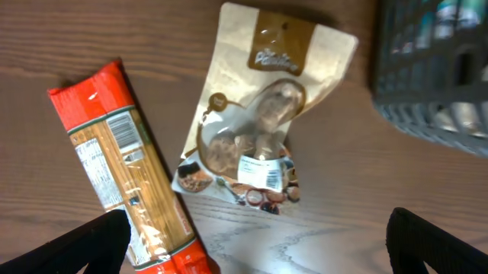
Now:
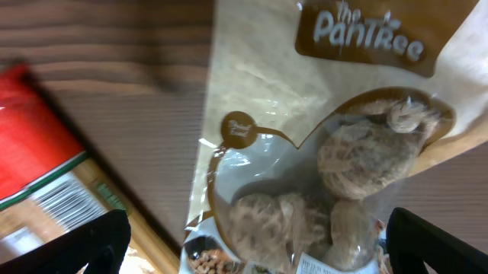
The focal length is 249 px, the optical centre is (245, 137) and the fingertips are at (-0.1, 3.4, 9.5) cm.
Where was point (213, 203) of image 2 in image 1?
[199, 142]
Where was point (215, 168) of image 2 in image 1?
[203, 121]
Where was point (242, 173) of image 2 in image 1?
[217, 126]
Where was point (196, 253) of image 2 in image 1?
[183, 174]
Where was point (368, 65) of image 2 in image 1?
[275, 71]
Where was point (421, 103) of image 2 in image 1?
[292, 83]
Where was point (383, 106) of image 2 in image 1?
[279, 85]
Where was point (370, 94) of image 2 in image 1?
[275, 82]
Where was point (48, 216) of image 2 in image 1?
[110, 133]
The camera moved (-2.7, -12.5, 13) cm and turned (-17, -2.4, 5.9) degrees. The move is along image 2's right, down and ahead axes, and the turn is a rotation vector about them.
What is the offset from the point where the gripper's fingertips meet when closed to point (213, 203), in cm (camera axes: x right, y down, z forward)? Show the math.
Match in image 1: (199, 142)
Lens distortion: small
Corrected for the turn = (199, 142) rotated by (17, 2.4, -5.9) degrees = (205, 71)
Parallax in y = 71 - 203 = -132 px
Pixels from centre = 71 - 137 = -66 px
Depth = (focal length × move down - pixels from centre × move ahead) / parallax = (249 × (-12.5) - (-66) × 13) / (-132) = (-3112.5 - (-858)) / (-132) = -2254.5 / (-132) = 17.1 cm
Right of the camera = (x - centre x) × depth / focal length = (213 - 245) × 17.1 / 249 = -2.2 cm
Down from the camera = (y - centre y) × depth / focal length = (203 - 137) × 17.1 / 249 = 4.5 cm
Offset = (right, down, depth) - fingertips = (-2.2, 4.5, 17.1) - (-0.1, 3.4, 9.5) = (-2.1, 1.1, 7.6) cm
Is that point where the fingertips would close? no
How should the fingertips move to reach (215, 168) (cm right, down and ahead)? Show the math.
Match in image 1: (203, 121)
Lens distortion: small
Corrected for the turn = (203, 121) rotated by (17, 2.4, -5.9) degrees = (206, 48)
Parallax in y = 48 - 168 = -120 px
Pixels from centre = 48 - 137 = -89 px
Depth = (focal length × move down - pixels from centre × move ahead) / parallax = (249 × (-12.5) - (-89) × 13) / (-120) = (-3112.5 - (-1157)) / (-120) = -1955.5 / (-120) = 16.3 cm
Right of the camera = (x - centre x) × depth / focal length = (215 - 245) × 16.3 / 249 = -2.0 cm
Down from the camera = (y - centre y) × depth / focal length = (168 - 137) × 16.3 / 249 = 2.0 cm
Offset = (right, down, depth) - fingertips = (-2.0, 2.0, 16.3) - (-0.1, 3.4, 9.5) = (-1.9, -1.4, 6.8) cm
Is that point where the fingertips would close? no
